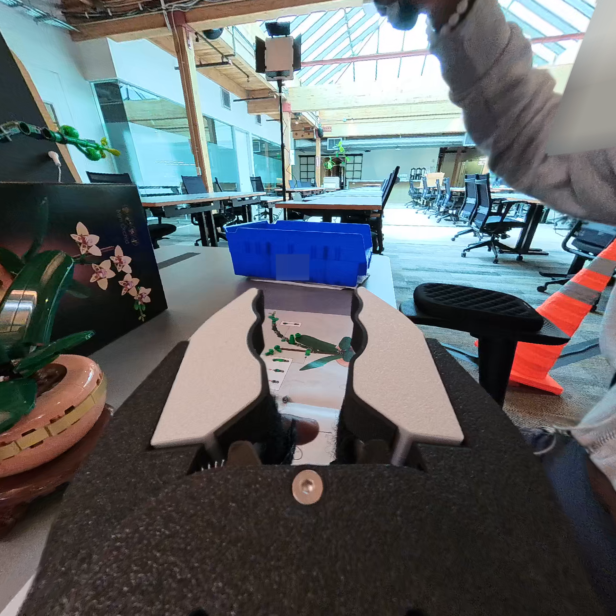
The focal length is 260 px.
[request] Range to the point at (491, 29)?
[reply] roughly 30.2 cm
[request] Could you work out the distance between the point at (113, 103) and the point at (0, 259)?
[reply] roughly 608.7 cm
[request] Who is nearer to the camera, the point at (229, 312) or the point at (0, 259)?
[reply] the point at (229, 312)
